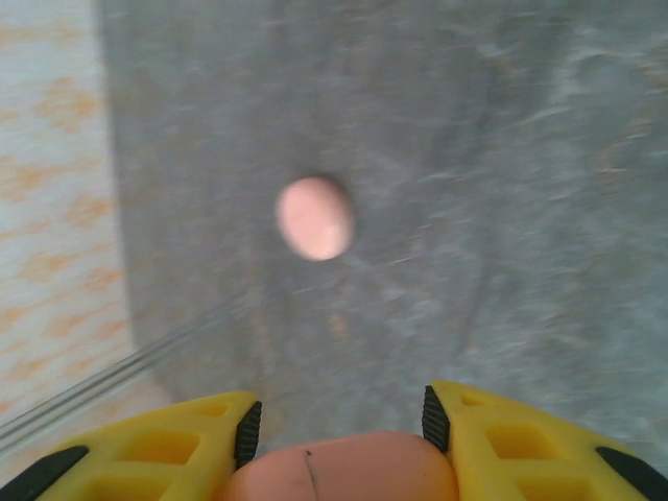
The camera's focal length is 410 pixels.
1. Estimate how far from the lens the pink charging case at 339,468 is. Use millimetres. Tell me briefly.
Maybe 60 mm.
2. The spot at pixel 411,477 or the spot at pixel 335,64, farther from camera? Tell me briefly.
It would be the spot at pixel 335,64.
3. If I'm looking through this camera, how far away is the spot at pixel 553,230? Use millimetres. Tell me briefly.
The depth is 162 mm.
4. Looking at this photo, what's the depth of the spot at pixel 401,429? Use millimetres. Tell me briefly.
Depth: 81 mm.
